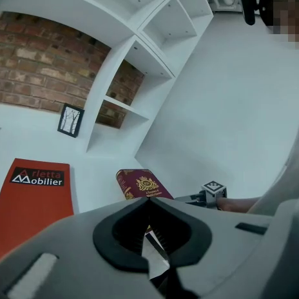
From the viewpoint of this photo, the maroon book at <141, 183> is 33.9 centimetres away.
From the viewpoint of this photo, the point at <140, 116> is 54.1 centimetres away.
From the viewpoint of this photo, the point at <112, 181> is 33.3 centimetres away.
